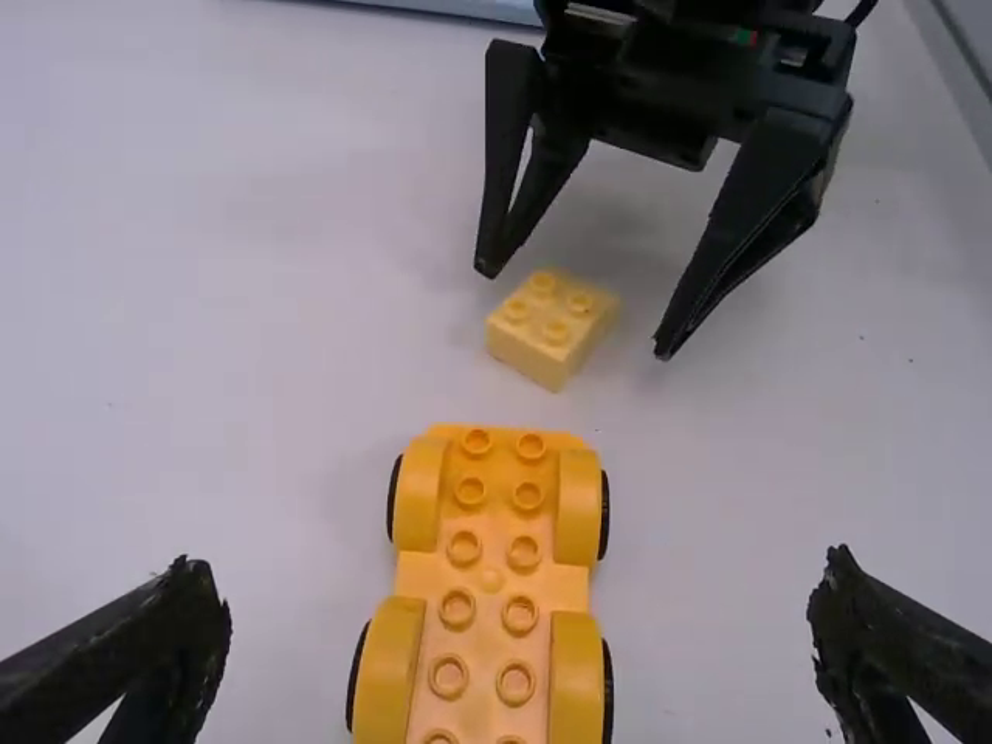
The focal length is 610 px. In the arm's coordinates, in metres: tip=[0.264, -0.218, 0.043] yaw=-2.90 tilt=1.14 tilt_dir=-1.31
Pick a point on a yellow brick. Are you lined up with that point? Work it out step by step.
Yellow brick: pixel (551, 329)
Going straight down, the gripper lands at: (519, 683)
Gap right in the image ≈ 0.012 m
Gap up in the image ≈ 0.111 m
Image right, in the arm's axes = (cos(yaw), sin(yaw)) = (cos(-2.90), sin(-2.90)) = (-0.971, -0.239)
Image up, in the arm's axes = (-sin(yaw), cos(yaw)) = (0.239, -0.971)
Move = gap right × image right + gap up × image up = 0.012 × (-0.971, -0.239) + 0.111 × (0.239, -0.971) = (0.015, -0.111) m
Goal = tip + move = (0.264, -0.218) + (0.015, -0.111) = (0.279, -0.329) m
Distance to move = √(0.015² + (-0.111)²) = 0.112 m
Lined up (within 0.02 m)? 0.112 ≥ 0.02, so no
